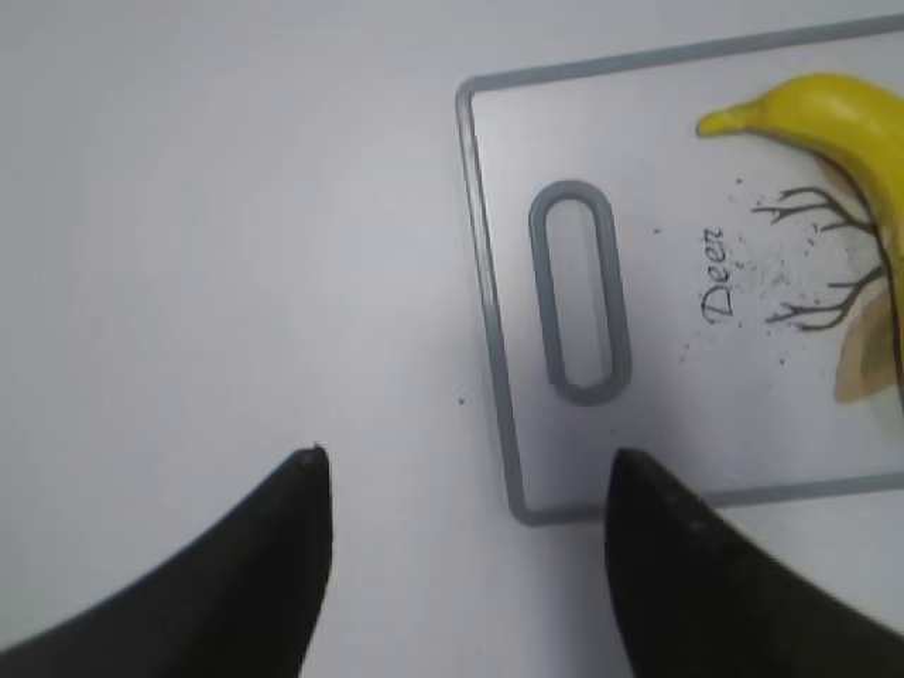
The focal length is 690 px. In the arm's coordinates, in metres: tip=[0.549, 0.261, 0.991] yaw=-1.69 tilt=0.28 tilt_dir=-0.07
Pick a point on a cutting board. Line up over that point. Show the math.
Cutting board: at (639, 271)
Going straight down, the gripper lands at: (467, 346)
Error right in the image ≈ 0.083 m
Error up in the image ≈ 0.038 m
Image right, in the arm's axes = (cos(yaw), sin(yaw)) = (cos(-1.69), sin(-1.69)) = (-0.119, -0.993)
Image up, in the arm's axes = (-sin(yaw), cos(yaw)) = (0.993, -0.119)
Move = error right * image right + error up * image up = 0.083 * (-0.119, -0.993) + 0.038 * (0.993, -0.119) = (0.028, -0.087) m
Target = tip + move = (0.549, 0.261) + (0.028, -0.087) = (0.577, 0.174) m
Distance to move = sqrt(0.028^2 + (-0.087)^2) = 0.091 m
Lined up before moving (within 0.02 m)? 0.091 >= 0.02, so no
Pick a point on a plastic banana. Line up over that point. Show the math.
Plastic banana: at (842, 119)
Going straight down, the gripper lands at: (467, 346)
Error right in the image ≈ 0.160 m
Error up in the image ≈ 0.105 m
Image right, in the arm's axes = (cos(yaw), sin(yaw)) = (cos(-1.69), sin(-1.69)) = (-0.119, -0.993)
Image up, in the arm's axes = (-sin(yaw), cos(yaw)) = (0.993, -0.119)
Move = error right * image right + error up * image up = 0.160 * (-0.119, -0.993) + 0.105 * (0.993, -0.119) = (0.085, -0.171) m
Target = tip + move = (0.549, 0.261) + (0.085, -0.171) = (0.634, 0.090) m
Distance to move = sqrt(0.085^2 + (-0.171)^2) = 0.191 m
Lined up before moving (within 0.02 m)? 0.191 >= 0.02, so no
